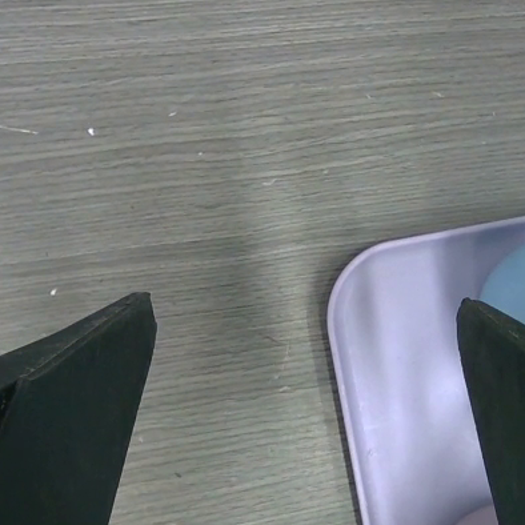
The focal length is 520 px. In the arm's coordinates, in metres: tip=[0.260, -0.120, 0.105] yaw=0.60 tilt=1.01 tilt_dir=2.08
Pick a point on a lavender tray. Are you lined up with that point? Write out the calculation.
Lavender tray: pixel (399, 292)
Spot straight below the gripper: (278, 307)
Error right in the picture ~ 0.056 m
Error up in the picture ~ 0.008 m
Picture right, in the arm's axes = (cos(yaw), sin(yaw)) = (cos(0.60), sin(0.60)) = (0.825, 0.565)
Picture up, in the arm's axes = (-sin(yaw), cos(yaw)) = (-0.565, 0.825)
Move = error right * picture right + error up * picture up = 0.056 * (0.825, 0.565) + 0.008 * (-0.565, 0.825) = (0.042, 0.038) m
Goal = tip + move = (0.260, -0.120) + (0.042, 0.038) = (0.302, -0.082) m
Distance to move = sqrt(0.042**2 + 0.038**2) = 0.057 m
Lined up (within 0.02 m)? 0.057 >= 0.02, so no
